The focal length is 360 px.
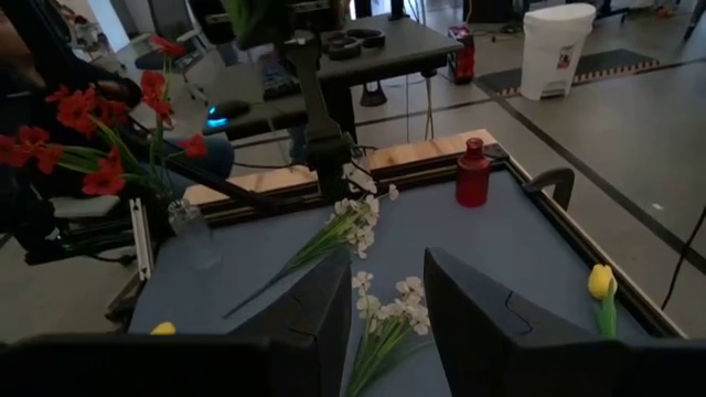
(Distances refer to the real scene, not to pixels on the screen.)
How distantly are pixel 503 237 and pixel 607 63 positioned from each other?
355.9cm

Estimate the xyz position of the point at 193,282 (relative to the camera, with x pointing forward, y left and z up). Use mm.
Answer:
(625, 285, -145)

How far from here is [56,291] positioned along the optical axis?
6.171ft

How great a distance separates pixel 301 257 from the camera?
2.055 feet

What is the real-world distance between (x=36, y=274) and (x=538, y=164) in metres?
3.007

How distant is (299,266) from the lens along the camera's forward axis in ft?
2.048

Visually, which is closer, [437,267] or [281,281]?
[437,267]

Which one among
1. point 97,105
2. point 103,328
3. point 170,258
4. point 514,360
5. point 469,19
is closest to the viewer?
point 514,360

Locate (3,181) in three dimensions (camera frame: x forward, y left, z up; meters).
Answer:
(0.634, 0.630, 0.033)

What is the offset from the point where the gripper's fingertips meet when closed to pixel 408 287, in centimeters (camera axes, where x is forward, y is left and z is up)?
(41.4, -6.6, -10.9)

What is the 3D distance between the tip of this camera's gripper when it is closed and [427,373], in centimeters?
40.1

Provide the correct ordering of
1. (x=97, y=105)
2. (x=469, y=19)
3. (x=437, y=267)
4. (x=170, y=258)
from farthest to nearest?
1. (x=469, y=19)
2. (x=170, y=258)
3. (x=97, y=105)
4. (x=437, y=267)

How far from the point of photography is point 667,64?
9.935 feet

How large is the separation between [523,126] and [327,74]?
2055 millimetres

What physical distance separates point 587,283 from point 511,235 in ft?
0.439

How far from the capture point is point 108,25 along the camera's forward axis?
4.550m

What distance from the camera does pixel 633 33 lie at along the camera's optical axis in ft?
12.063

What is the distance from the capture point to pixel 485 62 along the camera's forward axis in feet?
11.967

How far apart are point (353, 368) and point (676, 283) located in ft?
5.373

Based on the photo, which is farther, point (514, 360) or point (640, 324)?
point (640, 324)

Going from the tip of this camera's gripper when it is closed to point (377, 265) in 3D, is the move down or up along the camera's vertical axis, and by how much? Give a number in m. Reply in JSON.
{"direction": "down", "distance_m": 0.090}

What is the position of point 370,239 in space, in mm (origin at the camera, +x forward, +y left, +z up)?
(641, -24, -71)

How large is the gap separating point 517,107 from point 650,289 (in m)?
1.740

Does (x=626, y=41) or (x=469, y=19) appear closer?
(x=626, y=41)

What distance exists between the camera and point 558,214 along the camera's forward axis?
0.614 meters

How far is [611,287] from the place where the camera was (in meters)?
0.476

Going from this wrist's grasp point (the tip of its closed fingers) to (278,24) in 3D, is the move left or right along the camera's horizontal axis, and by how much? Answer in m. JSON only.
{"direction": "left", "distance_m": 0.106}
